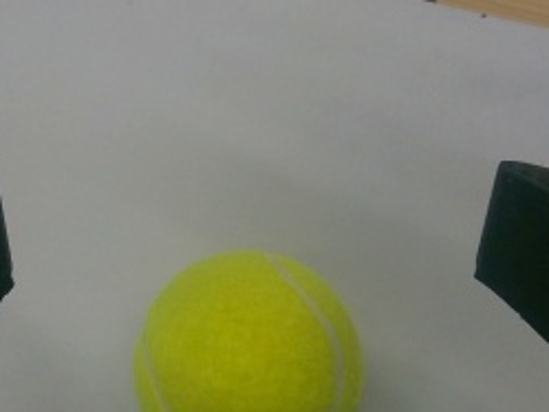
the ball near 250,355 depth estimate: 0.12 m.
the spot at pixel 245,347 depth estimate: 0.12 m.
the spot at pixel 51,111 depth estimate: 0.23 m.
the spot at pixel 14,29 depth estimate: 0.26 m.
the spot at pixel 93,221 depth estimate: 0.20 m.
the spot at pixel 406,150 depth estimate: 0.21 m.
